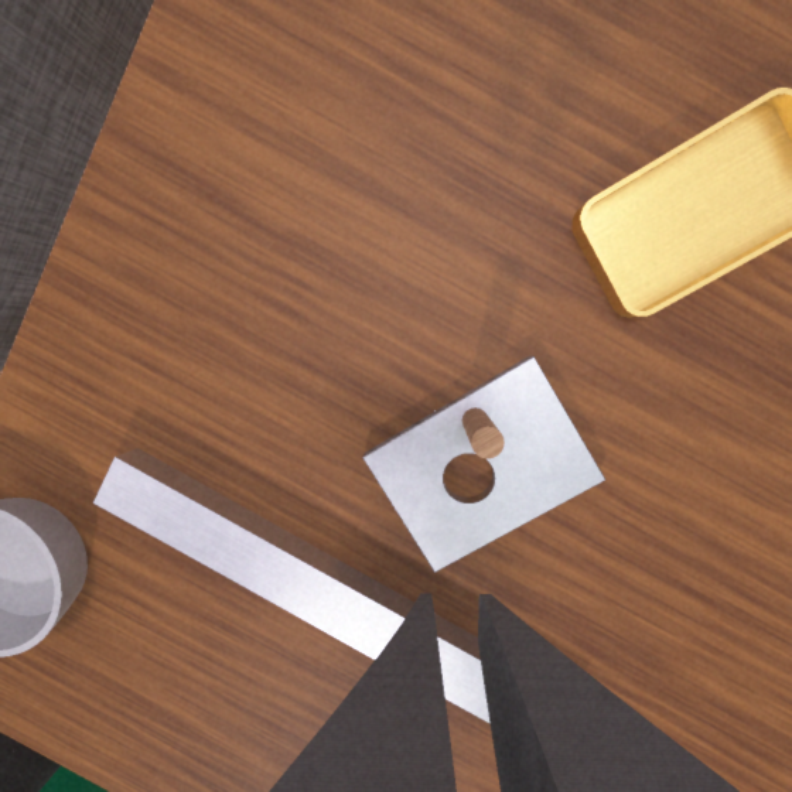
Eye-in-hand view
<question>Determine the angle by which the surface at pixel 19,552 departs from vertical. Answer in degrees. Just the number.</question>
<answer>90</answer>
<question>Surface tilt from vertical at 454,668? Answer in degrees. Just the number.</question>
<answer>90</answer>
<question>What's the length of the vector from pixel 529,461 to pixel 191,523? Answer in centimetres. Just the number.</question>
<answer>15.3</answer>
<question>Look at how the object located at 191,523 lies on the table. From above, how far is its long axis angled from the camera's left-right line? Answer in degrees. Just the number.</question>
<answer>29</answer>
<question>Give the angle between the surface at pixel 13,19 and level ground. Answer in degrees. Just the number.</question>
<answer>90</answer>
